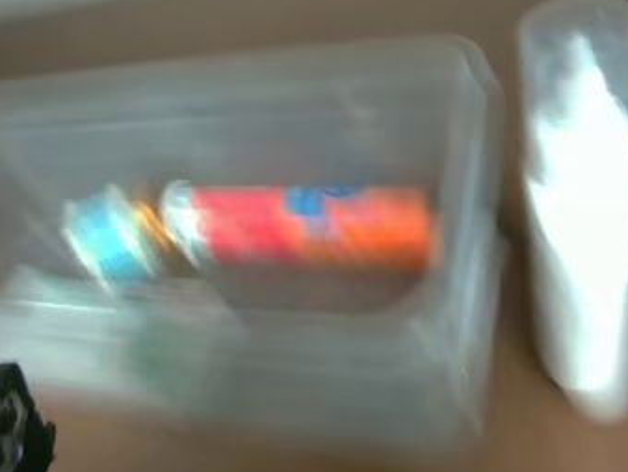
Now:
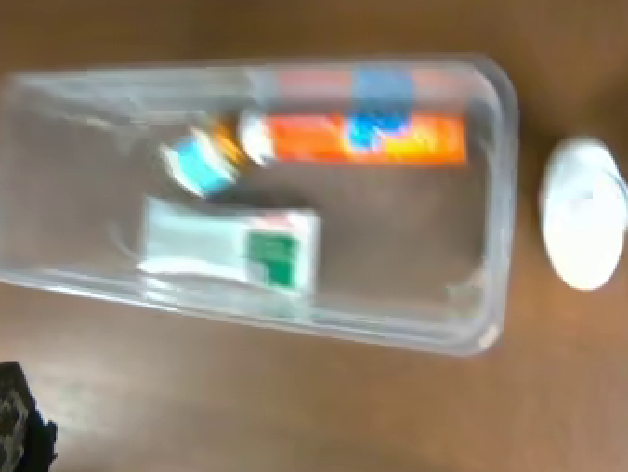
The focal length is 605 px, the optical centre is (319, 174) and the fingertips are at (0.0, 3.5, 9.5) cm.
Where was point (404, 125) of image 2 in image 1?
[360, 195]
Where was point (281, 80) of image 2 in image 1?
[224, 121]
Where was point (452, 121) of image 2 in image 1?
[416, 194]
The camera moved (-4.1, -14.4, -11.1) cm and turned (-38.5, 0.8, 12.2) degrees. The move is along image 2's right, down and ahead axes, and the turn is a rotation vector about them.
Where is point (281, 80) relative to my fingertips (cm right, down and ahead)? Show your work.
In image 1: (224, 121)
Lens distortion: small
With the camera's turn undone = (224, 121) rotated by (38.5, -0.8, -12.2) degrees = (113, -360)
Shift in y = -360 - 80 = -440 px
Pixels from centre = -360 - 174 = -534 px
Depth = (focal length × move down - pixels from centre × move ahead) / shift = (605 × (-14.4) - (-534) × (-11.1)) / (-440) = (-8712 - 5927.4) / (-440) = -14639.4 / (-440) = 33.3 cm
Right of the camera = (x - centre x) × depth / focal length = (281 - 319) × 33.3 / 605 = -2.1 cm
Down from the camera = (y - centre y) × depth / focal length = (80 - 174) × 33.3 / 605 = -5.2 cm
Offset = (right, down, depth) - fingertips = (-2.1, -5.2, 33.3) - (0.0, 3.5, 9.5) = (-2.1, -8.7, 23.8) cm
Between the fingers? no
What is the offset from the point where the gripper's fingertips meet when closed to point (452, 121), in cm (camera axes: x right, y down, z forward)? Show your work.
In image 1: (416, 194)
Lens distortion: small
With the camera's turn undone = (416, 194) rotated by (38.5, -0.8, -12.2) degrees = (381, -300)
Shift in y = -300 - 121 = -421 px
Pixels from centre = -300 - 174 = -474 px
Depth = (focal length × move down - pixels from centre × move ahead) / shift = (605 × (-14.4) - (-474) × (-11.1)) / (-421) = (-8712 - 5261.4) / (-421) = -13973.4 / (-421) = 33.2 cm
Right of the camera = (x - centre x) × depth / focal length = (452 - 319) × 33.2 / 605 = 7.3 cm
Down from the camera = (y - centre y) × depth / focal length = (121 - 174) × 33.2 / 605 = -2.9 cm
Offset = (right, down, depth) - fingertips = (7.3, -2.9, 33.2) - (0.0, 3.5, 9.5) = (7.3, -6.4, 23.7) cm
Between the fingers? no
